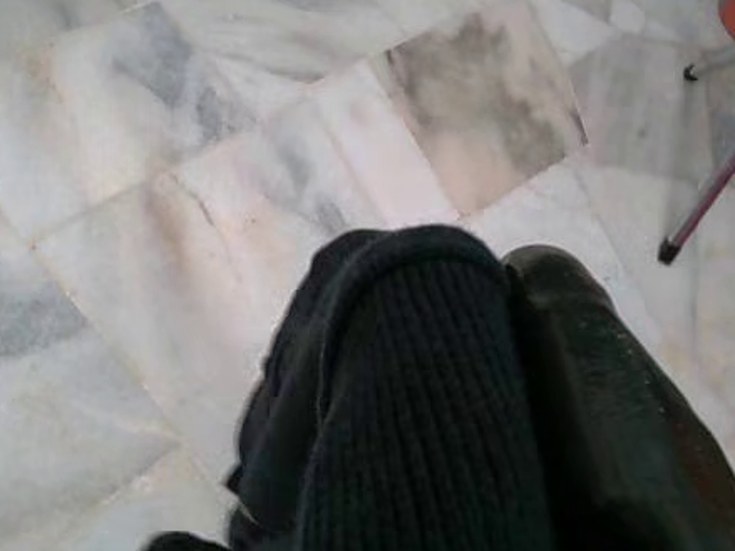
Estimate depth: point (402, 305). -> 2.7 in
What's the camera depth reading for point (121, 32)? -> 40.6 in
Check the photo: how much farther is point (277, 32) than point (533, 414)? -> 40.7 in
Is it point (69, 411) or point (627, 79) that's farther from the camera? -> point (627, 79)
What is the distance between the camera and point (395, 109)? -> 42.7 in
